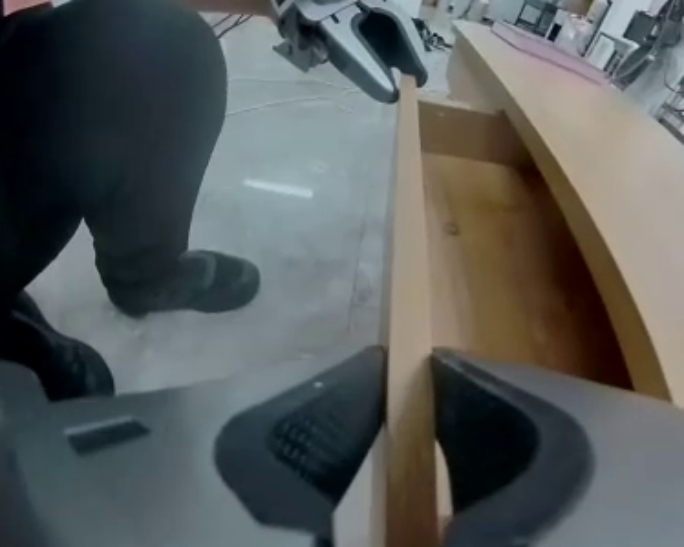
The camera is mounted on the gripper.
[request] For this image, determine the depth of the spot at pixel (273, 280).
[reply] ~60.9 centimeters.
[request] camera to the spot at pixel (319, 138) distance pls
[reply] ~85.3 centimeters.
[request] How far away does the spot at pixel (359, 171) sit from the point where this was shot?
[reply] ~78.3 centimeters.
